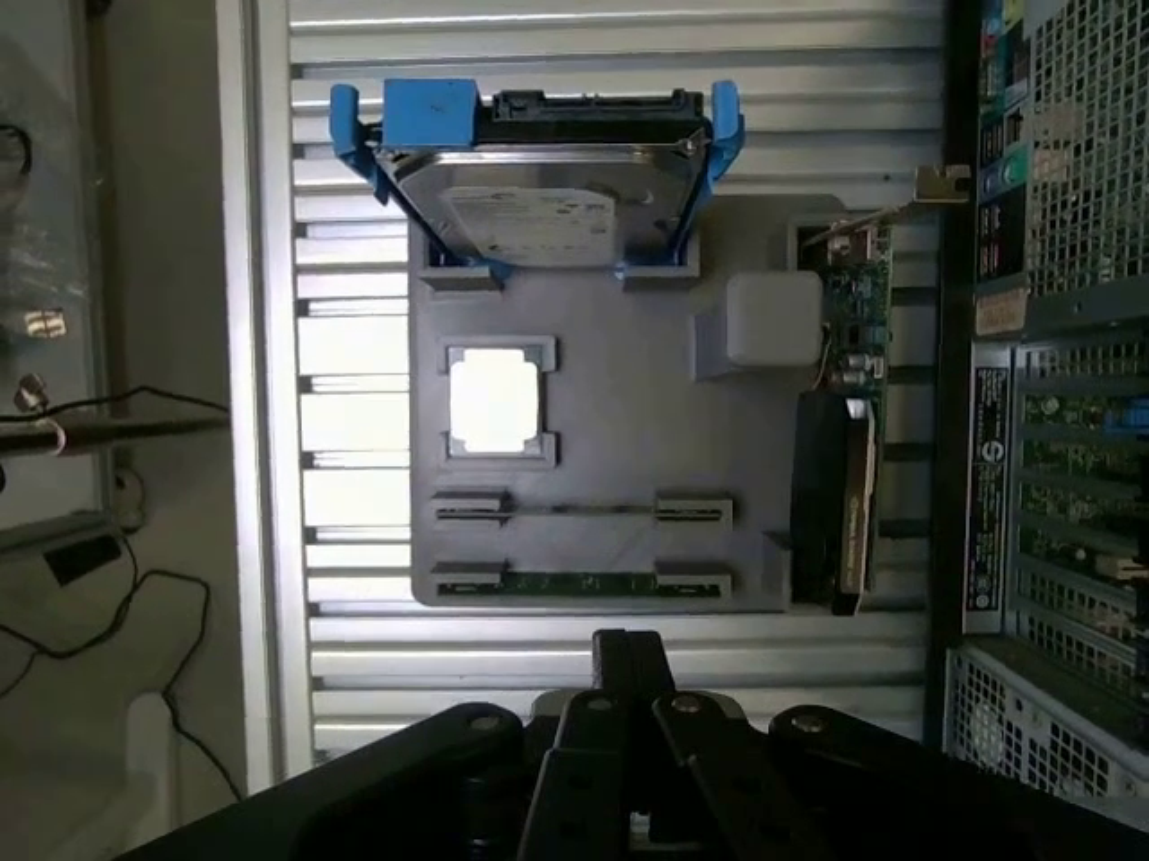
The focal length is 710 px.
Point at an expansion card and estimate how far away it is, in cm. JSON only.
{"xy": [844, 451], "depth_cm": 28.2}
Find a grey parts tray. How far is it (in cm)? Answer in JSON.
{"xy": [629, 343], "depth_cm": 35.3}
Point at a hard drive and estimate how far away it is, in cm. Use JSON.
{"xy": [541, 200], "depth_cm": 24.2}
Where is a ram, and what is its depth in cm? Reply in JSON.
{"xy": [578, 578], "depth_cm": 35.4}
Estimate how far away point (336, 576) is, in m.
0.372
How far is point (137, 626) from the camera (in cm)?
123.6
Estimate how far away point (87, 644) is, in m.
1.242
